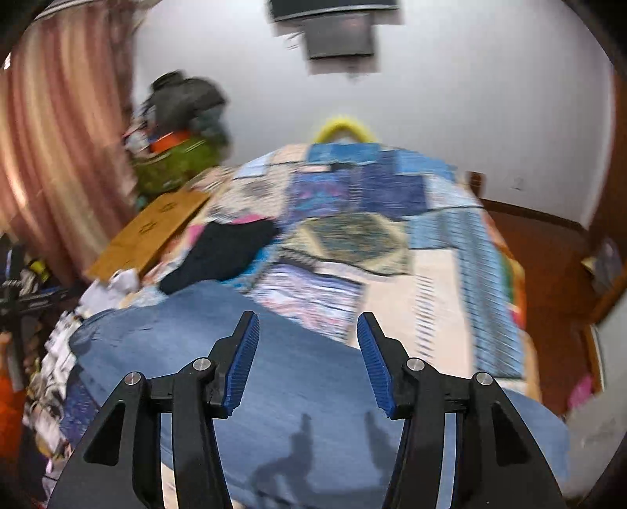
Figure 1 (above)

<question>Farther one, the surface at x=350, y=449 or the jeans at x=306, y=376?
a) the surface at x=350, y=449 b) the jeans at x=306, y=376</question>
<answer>b</answer>
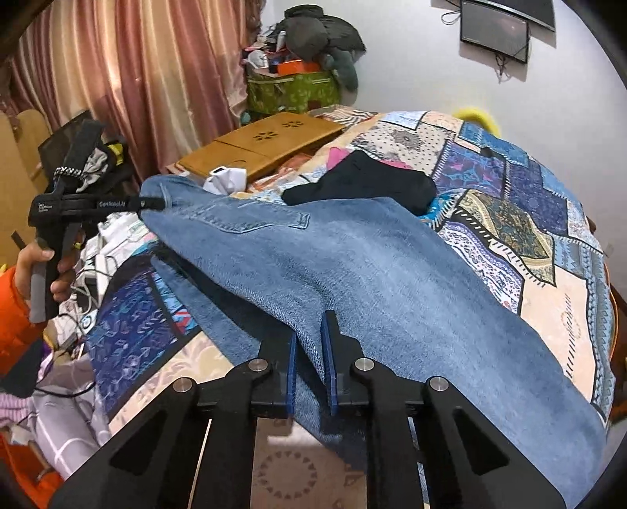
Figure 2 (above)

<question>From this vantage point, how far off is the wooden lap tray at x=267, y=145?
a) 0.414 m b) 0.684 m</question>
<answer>b</answer>
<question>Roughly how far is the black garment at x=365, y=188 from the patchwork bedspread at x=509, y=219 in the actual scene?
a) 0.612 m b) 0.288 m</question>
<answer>b</answer>
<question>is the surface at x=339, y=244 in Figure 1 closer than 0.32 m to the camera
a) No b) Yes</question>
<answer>a</answer>
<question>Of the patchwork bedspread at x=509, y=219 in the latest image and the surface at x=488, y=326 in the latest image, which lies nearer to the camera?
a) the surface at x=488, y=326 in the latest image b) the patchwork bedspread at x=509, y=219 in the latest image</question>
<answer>a</answer>
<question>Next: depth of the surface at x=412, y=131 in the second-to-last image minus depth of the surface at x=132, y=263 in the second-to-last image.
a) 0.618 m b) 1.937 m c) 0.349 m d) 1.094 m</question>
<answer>a</answer>
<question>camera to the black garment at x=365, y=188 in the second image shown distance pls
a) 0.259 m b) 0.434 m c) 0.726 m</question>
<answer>b</answer>
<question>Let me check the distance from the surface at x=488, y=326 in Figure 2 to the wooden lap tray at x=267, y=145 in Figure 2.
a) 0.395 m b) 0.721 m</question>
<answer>b</answer>
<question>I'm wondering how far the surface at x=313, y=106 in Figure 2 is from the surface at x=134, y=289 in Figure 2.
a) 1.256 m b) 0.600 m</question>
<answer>a</answer>
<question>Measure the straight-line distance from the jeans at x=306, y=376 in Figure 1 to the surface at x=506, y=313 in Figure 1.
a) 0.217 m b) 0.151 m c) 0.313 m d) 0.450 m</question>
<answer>c</answer>
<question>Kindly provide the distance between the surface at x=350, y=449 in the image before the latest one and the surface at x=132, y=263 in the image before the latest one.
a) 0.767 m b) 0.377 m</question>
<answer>a</answer>
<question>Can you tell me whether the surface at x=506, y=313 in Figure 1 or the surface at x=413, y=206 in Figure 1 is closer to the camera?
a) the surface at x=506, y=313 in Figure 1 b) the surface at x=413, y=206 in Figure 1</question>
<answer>a</answer>
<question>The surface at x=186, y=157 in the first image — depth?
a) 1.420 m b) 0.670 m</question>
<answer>a</answer>
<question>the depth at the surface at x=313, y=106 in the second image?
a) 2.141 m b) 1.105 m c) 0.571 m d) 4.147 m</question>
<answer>b</answer>
